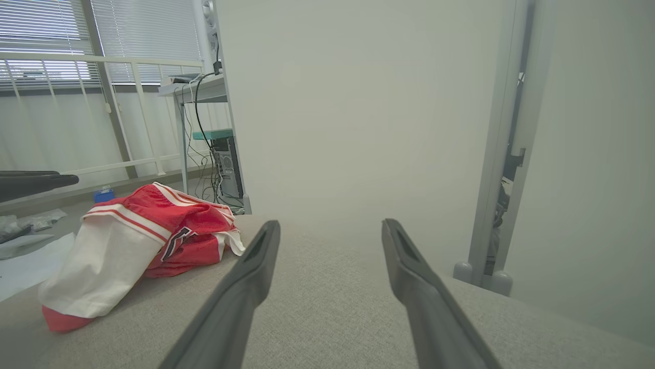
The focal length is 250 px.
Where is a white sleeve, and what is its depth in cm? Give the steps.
Pixel: (112, 252)
Endpoints: (69, 315), (127, 226)
Apparent span = √((127 - 69)² + (315 - 226)²) = 106 px
Physical span ≈ 10.8 cm
Depth = focal length × physical span / apparent span = 250 × 10.8 / 106 = 25.5 cm
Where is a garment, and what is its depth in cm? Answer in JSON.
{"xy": [153, 233], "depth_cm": 29.6}
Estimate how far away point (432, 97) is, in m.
0.497
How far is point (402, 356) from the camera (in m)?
0.209
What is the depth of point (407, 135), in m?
0.549
